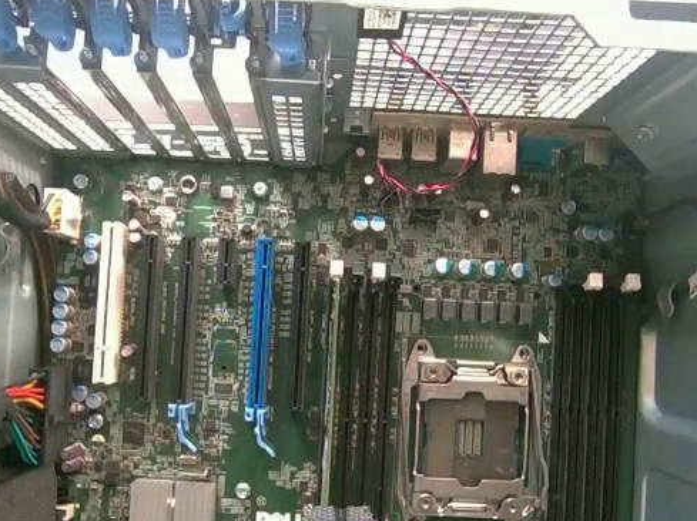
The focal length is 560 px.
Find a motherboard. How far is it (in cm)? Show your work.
Pixel: (332, 339)
Edge pixels: (72, 371), (622, 382)
Size in the image = √((622 − 72)² + (382 − 371)²) = 550 px
True size ≈ 30.3 cm
Distance = focal length × true size ÷ size in the image = 560 × 30.3 ÷ 550 = 30.9 cm
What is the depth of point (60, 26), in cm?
19.5
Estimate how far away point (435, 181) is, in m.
0.31
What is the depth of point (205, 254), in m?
0.31
